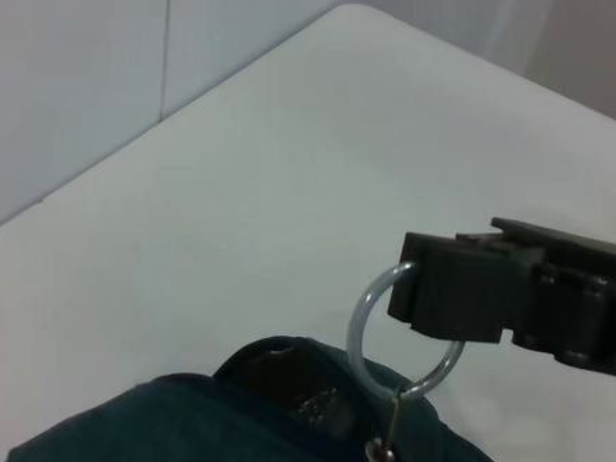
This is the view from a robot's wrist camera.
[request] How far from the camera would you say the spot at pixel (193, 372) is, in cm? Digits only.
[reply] 44.0
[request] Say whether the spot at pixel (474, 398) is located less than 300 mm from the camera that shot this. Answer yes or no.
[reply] No.
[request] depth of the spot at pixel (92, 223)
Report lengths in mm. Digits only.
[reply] 497
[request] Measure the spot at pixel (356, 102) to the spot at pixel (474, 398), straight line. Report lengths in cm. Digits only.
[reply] 25.8
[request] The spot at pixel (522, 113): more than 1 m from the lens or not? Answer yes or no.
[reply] No.
